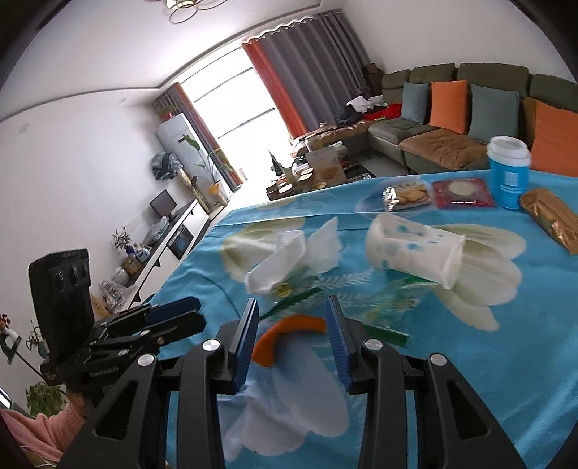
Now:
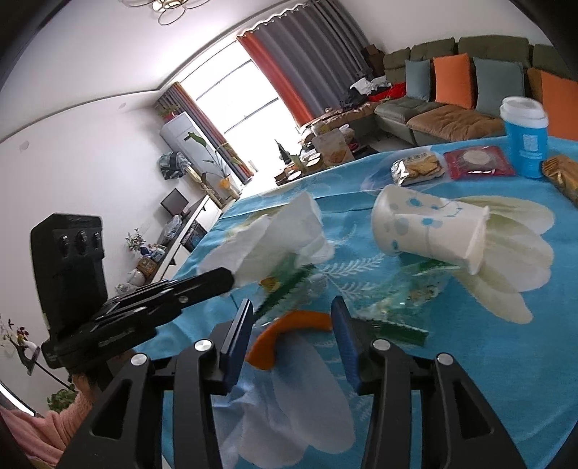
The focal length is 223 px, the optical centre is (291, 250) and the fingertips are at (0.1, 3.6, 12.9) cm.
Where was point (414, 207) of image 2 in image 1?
[402, 233]
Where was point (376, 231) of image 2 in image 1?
[369, 251]
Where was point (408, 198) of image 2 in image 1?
[397, 225]
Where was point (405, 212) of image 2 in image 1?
[395, 237]
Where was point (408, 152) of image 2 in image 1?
[399, 180]
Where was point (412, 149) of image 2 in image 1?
[403, 176]
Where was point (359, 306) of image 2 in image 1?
[351, 313]
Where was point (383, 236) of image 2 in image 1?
[375, 255]
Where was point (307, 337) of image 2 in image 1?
[305, 338]
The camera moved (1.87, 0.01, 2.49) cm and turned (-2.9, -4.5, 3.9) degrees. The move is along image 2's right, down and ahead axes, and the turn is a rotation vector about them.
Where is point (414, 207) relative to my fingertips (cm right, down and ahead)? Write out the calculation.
In image 1: (402, 233)
Lens distortion: too large to triangulate
Estimated depth ≈ 12.3 cm
Right of the camera ≈ 7.7 cm
Down from the camera ≈ -2.7 cm
Offset = (right, down, depth) - fingertips = (7.7, -2.7, 12.3) - (0.1, 3.6, 12.9) = (7.6, -6.3, -0.6) cm
If I closed now, would that point be between the fingertips? no
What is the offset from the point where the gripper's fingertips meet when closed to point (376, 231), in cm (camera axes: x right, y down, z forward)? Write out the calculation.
In image 1: (369, 251)
Lens distortion: small
Corrected for the turn = (369, 251) rotated by (2.9, 4.5, -3.9) degrees = (389, 233)
Disparity in x = 389 - 376 = 13 px
Pixels from centre = 389 - 291 = 98 px
Depth = (focal length × move right - pixels from centre × move ahead) / disparity = (223 × 1.87 - 98 × 2.49) / 13 = (417.01 - 244.02) / 13 = 172.99 / 13 = 13.3 cm
Right of the camera ≈ 5.3 cm
Down from the camera ≈ -1.2 cm
Offset = (right, down, depth) - fingertips = (5.3, -1.2, 13.3) - (0.1, 3.6, 12.9) = (5.2, -4.8, 0.4) cm
If I closed now, would that point be between the fingertips? no
